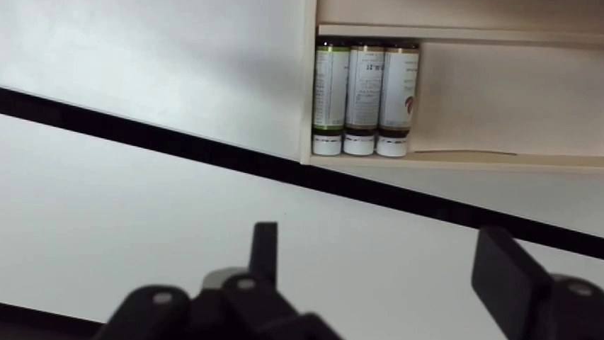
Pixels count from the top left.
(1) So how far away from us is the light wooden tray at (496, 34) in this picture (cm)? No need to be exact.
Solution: Approximately 37 centimeters.
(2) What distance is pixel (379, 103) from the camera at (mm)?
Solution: That's 365 millimeters.
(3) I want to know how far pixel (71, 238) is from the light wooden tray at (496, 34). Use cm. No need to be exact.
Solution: About 34 centimeters, straight-line.
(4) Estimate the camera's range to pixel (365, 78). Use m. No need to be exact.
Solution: Estimated at 0.35 meters.
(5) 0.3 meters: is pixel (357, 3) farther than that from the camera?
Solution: Yes
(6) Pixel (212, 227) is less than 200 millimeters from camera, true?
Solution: No
